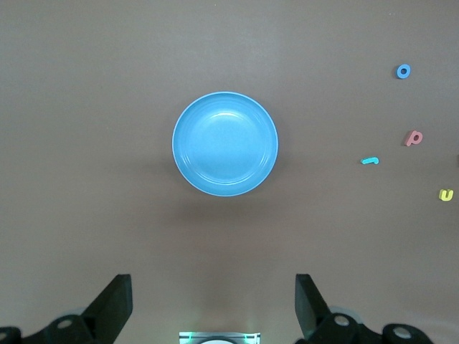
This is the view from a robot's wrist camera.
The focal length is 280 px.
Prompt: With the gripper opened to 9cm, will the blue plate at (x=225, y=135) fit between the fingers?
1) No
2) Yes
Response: 1

